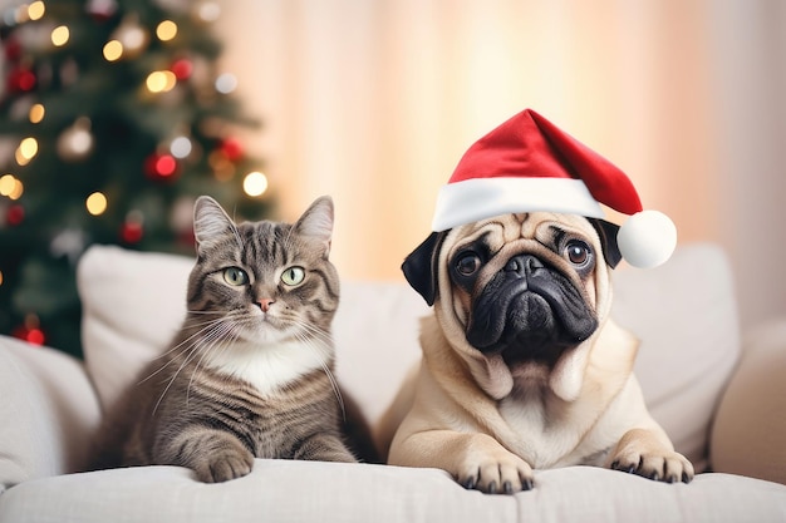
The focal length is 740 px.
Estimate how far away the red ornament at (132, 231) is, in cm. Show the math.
Endpoints: (132, 221), (132, 243)
Physical size ≈ 8.7 cm
Size in the image = 243 - 221 = 22 px
Distance = focal length · physical size / size in the image = 740 · 8.7 / 22 = 292.6 cm
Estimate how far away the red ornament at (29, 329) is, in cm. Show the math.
Endpoints: (32, 313), (32, 344)
Physical size ≈ 12.1 cm
Size in the image = 344 - 313 = 31 px
Distance = focal length · physical size / size in the image = 740 · 12.1 / 31 = 288.8 cm
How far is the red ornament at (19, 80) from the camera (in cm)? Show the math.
Endpoints: (7, 79), (35, 79)
Physical size ≈ 11.5 cm
Size in the image = 35 - 7 = 28 px
Distance = focal length · physical size / size in the image = 740 · 11.5 / 28 = 303.9 cm
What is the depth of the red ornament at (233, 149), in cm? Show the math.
Endpoints: (223, 140), (241, 159)
Physical size ≈ 10.5 cm
Size in the image = √((241 - 223)² + (159 - 140)²) = 26 px
Distance = focal length · physical size / size in the image = 740 · 10.5 / 26 = 298.8 cm
